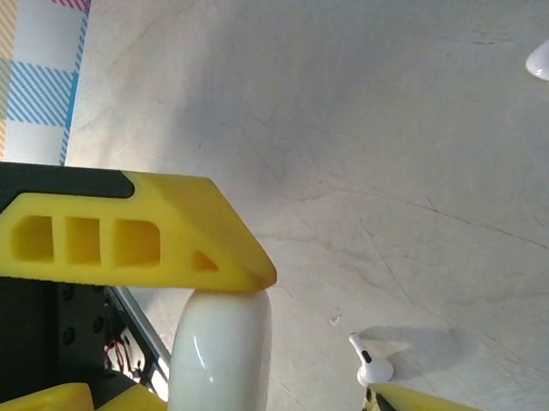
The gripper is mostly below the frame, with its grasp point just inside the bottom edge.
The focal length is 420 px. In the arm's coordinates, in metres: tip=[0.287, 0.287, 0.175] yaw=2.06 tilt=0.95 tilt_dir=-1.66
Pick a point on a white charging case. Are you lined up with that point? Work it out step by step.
White charging case: pixel (217, 384)
Going straight down, the gripper lands at: (227, 406)
Offset right in the picture ~ 0.005 m (measured in the arm's xy plane; from this camera angle, the point appears left of the landing spot)
Offset up in the picture ~ 0.007 m
Picture right, in the arm's axes = (cos(yaw), sin(yaw)) = (cos(2.06), sin(2.06)) = (-0.470, 0.883)
Picture up, in the arm's axes = (-sin(yaw), cos(yaw)) = (-0.883, -0.470)
Move = offset right * picture right + offset up * picture up = 0.005 * (-0.470, 0.883) + 0.007 * (-0.883, -0.470) = (-0.009, 0.001) m
Target = tip + move = (0.287, 0.287) + (-0.009, 0.001) = (0.278, 0.288) m
Length of the move = sqrt((-0.009)**2 + 0.001**2) = 0.009 m
Lined up (within 0.02 m)? 0.009 < 0.02, so yes
